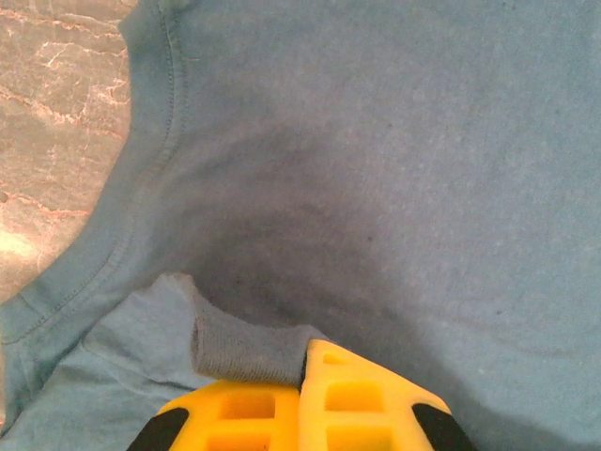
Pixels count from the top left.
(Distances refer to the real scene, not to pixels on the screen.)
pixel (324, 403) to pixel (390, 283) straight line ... 0.15 metres
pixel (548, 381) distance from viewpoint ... 0.23 metres
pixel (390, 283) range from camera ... 0.21 metres
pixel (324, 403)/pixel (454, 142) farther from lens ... pixel (454, 142)
